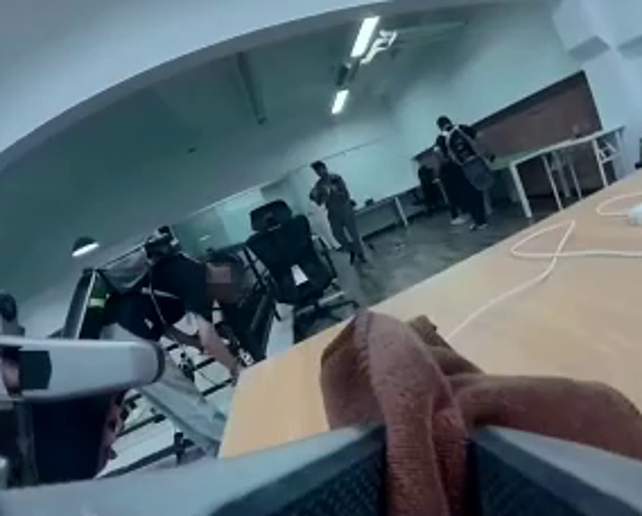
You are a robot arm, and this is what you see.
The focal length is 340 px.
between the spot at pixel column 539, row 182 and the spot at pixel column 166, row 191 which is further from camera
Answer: the spot at pixel column 166, row 191
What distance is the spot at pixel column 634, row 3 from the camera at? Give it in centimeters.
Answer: 159 centimeters
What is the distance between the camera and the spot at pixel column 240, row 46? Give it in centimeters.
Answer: 203 centimeters
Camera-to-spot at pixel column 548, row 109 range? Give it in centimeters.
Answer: 309 centimeters
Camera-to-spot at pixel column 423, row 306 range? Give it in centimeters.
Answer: 49 centimeters
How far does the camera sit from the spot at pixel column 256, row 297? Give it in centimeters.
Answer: 317 centimeters
